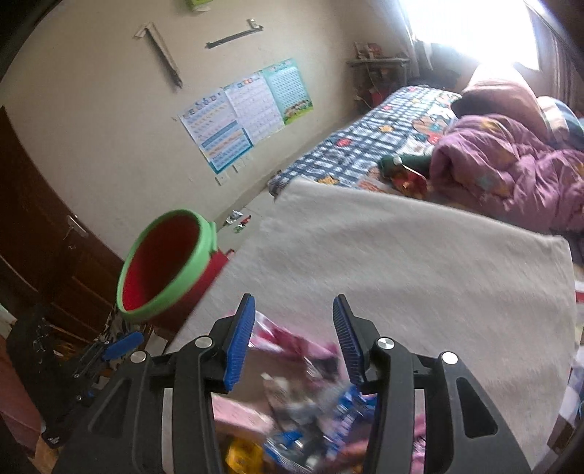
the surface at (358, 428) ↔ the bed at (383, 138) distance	121.8 centimeters
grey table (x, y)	(419, 262)
